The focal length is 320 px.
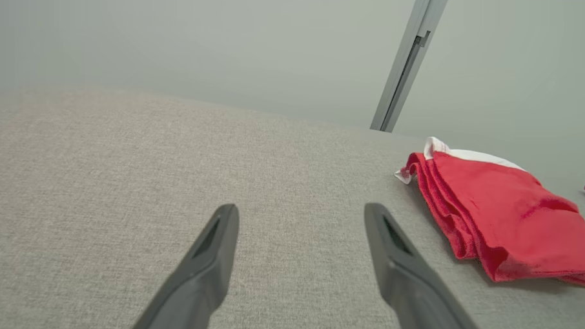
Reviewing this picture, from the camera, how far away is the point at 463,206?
0.264m

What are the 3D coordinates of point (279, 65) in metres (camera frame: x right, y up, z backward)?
(-0.030, 0.224, -0.743)

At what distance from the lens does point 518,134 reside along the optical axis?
859 mm

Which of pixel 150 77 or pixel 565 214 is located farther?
pixel 150 77

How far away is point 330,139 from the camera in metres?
0.423

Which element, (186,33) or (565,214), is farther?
(186,33)

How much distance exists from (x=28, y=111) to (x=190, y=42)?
0.420 m

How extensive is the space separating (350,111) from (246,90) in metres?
0.259

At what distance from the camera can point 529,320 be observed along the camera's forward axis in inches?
8.48

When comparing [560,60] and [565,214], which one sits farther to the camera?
[560,60]

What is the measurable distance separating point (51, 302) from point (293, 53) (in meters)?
0.662

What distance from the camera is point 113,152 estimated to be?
30.0 cm

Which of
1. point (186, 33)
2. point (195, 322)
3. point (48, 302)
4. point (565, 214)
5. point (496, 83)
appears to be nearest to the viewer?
point (195, 322)

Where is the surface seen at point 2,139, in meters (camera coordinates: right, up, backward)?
(-0.266, 0.023, -0.296)

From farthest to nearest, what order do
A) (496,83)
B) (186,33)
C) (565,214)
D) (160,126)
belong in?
1. (496,83)
2. (186,33)
3. (160,126)
4. (565,214)

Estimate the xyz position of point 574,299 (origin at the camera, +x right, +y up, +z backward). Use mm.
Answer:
(239, -113, -241)

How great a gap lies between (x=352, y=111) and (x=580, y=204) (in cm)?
50.5

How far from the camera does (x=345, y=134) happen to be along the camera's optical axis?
1.492 feet

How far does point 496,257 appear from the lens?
0.758ft

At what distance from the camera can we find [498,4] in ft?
2.296

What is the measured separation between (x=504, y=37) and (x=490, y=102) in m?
0.159

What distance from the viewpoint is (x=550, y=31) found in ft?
2.384

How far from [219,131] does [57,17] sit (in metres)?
0.564
